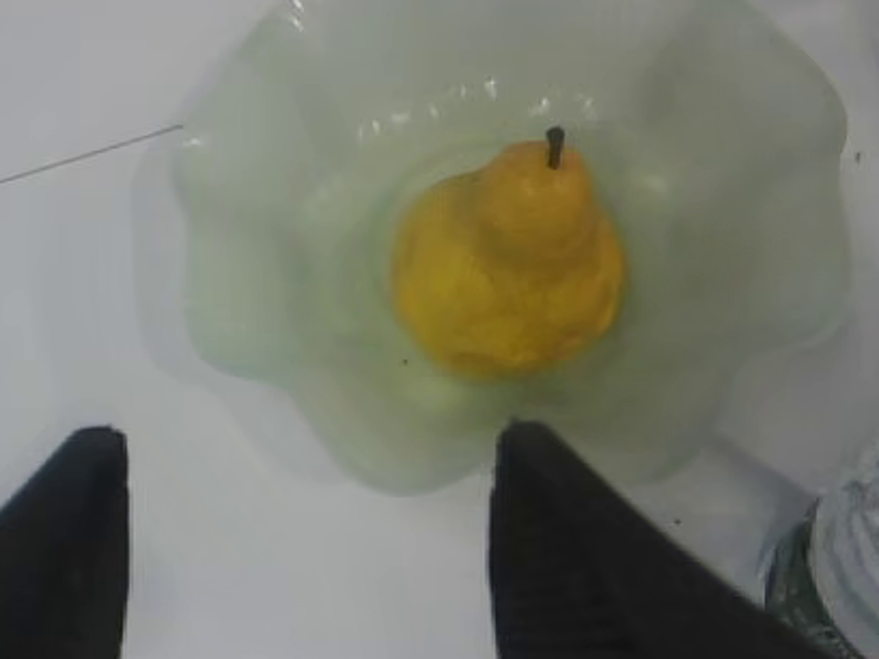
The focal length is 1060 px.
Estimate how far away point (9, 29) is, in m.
0.500
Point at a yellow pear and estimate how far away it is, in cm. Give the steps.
Pixel: (509, 268)
Edges: (403, 320), (607, 218)
Span in the image = √((607 - 403)² + (320 - 218)²) = 228 px
True span ≈ 7.1 cm
Depth = focal length · true span / span in the image = 1060 · 7.1 / 228 = 33.0 cm
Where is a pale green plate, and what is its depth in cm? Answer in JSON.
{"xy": [455, 41], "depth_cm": 41.4}
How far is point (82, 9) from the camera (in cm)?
49.8
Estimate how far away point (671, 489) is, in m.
0.338
